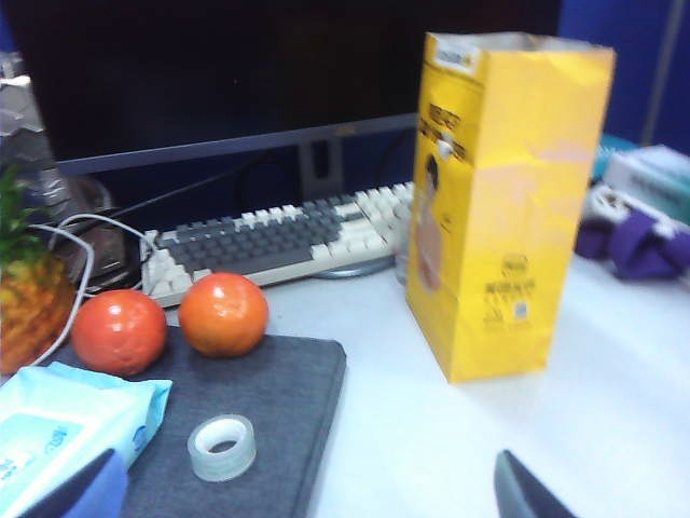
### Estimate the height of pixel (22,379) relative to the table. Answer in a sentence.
Pixel (22,379) is 6.7cm above the table.

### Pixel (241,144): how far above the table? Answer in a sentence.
Relative to the table, the height of pixel (241,144) is 17.4cm.

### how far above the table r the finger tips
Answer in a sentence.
The fingertips are 24.1cm off the table.

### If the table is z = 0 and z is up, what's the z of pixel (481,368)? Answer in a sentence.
Pixel (481,368) is 1.5cm above the table.

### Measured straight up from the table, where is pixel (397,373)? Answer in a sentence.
Relative to the table, the height of pixel (397,373) is 0.0cm.

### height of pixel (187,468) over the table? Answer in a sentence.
Measured up from the table, pixel (187,468) is at 2.7cm.

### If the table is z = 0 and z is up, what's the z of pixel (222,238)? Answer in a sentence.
Measured up from the table, pixel (222,238) is at 4.7cm.

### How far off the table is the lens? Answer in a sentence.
The camera is 31.9cm above the table.

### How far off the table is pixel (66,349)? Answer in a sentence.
Relative to the table, the height of pixel (66,349) is 3.5cm.

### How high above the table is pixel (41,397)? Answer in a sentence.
Relative to the table, the height of pixel (41,397) is 6.8cm.

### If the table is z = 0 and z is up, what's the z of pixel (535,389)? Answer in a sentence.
Pixel (535,389) is 0.0cm above the table.

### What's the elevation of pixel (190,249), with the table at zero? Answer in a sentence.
Measured up from the table, pixel (190,249) is at 4.5cm.

